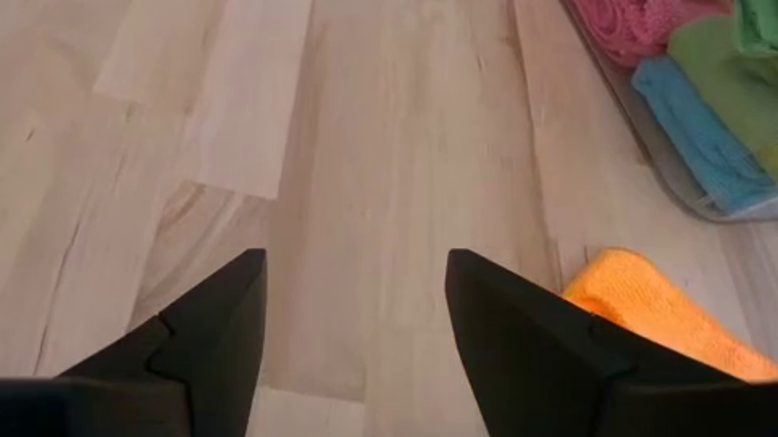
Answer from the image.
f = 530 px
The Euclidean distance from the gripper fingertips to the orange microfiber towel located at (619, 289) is 0.190 meters.
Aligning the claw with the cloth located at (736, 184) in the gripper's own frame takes 0.225 meters to the right and 0.050 meters down.
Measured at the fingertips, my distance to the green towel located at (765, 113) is 0.283 meters.
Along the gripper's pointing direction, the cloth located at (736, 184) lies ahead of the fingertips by 0.178 meters.
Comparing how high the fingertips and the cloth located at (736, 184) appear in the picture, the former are lower.
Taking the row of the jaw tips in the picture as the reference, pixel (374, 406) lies below it.
